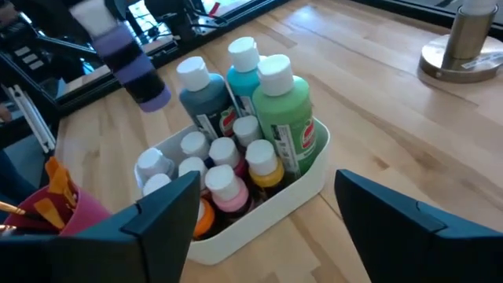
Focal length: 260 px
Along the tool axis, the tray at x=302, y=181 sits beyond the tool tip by 0.13 m.
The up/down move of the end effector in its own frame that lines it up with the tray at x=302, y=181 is 0.07 m down.
